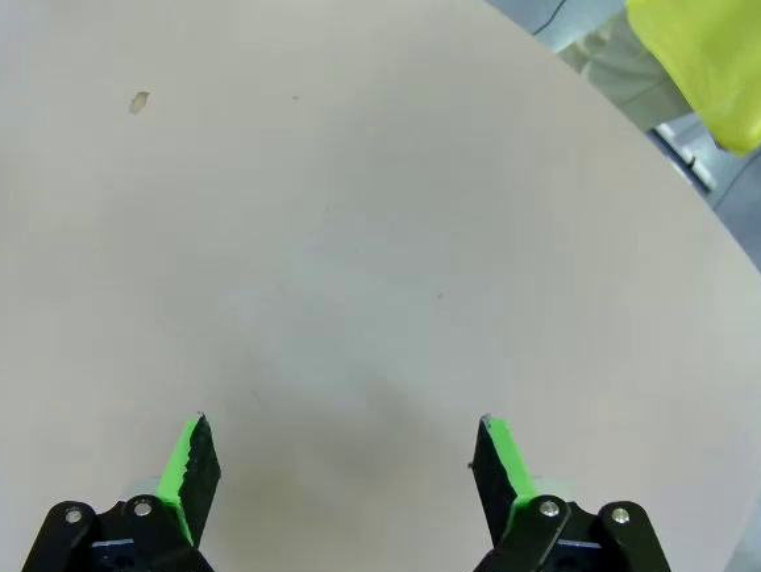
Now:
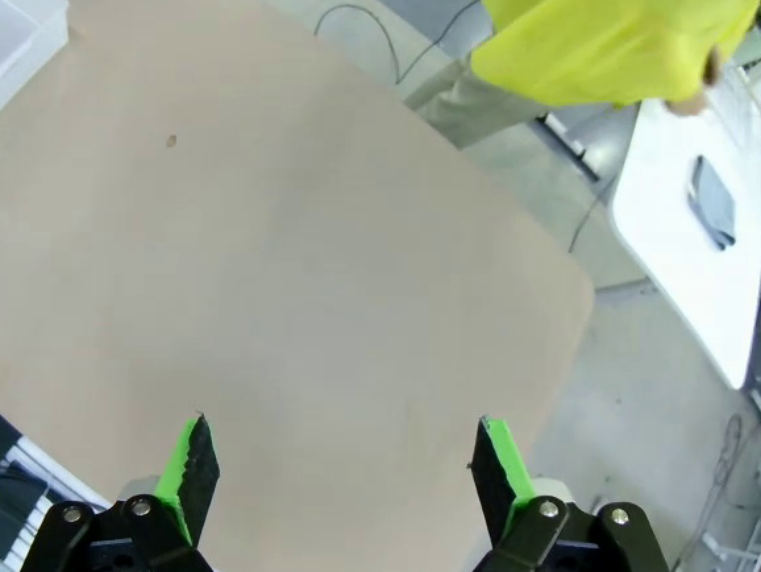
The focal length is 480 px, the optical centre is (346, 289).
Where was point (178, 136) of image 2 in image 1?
[157, 94]
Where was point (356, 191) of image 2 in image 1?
[487, 192]
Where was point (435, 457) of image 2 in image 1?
out of view
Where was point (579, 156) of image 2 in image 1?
[689, 164]
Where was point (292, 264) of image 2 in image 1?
[368, 335]
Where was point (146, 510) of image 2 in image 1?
on the gripper
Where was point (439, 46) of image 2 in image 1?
[539, 38]
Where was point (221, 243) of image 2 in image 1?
[225, 292]
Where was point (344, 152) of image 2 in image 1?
[461, 120]
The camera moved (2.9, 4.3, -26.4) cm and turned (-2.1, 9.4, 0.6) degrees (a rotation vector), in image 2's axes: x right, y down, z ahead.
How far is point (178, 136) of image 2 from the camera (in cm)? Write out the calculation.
In image 1: (157, 94)
Lens distortion: too large to triangulate
Depth by eye ~ 50.1 cm
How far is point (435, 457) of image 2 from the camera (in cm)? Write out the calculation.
In image 1: out of view, so can't triangulate
Depth by eye ~ 54.6 cm
